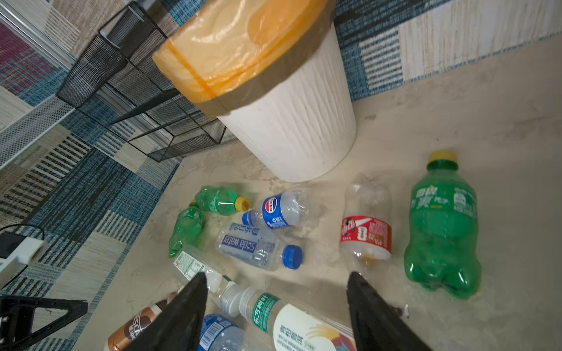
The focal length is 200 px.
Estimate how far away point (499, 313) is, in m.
0.191
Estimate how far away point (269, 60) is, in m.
0.228
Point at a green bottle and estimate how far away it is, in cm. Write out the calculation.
Location: (219, 200)
Endpoints: (220, 214), (224, 187)
Span in the image = √((224 − 220)² + (214 − 187)²) = 27 px
Physical span ≈ 5.8 cm
Distance = focal length × physical span ÷ span in the image = 200 × 5.8 ÷ 27 = 43.0 cm
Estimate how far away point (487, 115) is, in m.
0.299
